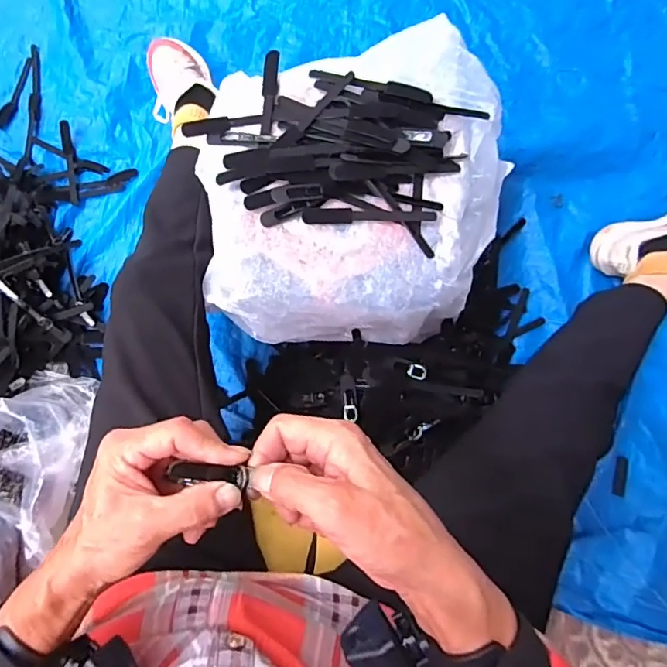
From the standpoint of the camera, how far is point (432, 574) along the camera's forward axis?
26.1 cm

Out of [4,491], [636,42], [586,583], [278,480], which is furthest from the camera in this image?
[636,42]

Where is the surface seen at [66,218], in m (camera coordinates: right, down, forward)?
(-0.451, -0.194, 0.773)

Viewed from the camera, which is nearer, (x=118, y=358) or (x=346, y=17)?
(x=118, y=358)

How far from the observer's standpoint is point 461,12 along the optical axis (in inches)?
34.33

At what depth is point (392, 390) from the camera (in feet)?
2.135

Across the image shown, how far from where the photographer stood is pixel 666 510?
2.762 ft

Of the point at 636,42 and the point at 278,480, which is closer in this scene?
the point at 278,480

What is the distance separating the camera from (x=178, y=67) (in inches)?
28.76

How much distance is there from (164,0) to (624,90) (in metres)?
0.827

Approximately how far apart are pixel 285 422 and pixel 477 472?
1.072 feet

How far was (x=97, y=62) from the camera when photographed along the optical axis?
0.787 meters

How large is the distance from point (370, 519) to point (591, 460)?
399 millimetres

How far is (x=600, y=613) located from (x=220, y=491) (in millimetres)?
761

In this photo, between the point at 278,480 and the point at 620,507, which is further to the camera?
the point at 620,507

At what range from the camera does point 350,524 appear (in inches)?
9.93

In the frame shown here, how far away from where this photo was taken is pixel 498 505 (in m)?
0.541

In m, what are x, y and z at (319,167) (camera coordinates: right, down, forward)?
(-0.018, -0.188, 0.548)

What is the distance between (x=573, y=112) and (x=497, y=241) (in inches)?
10.28

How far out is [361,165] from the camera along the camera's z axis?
54.7 cm

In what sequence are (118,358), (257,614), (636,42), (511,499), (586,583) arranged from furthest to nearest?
(636,42)
(586,583)
(511,499)
(118,358)
(257,614)

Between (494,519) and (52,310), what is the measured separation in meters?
0.639

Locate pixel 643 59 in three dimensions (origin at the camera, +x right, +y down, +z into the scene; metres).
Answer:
(0.534, -0.485, 0.910)
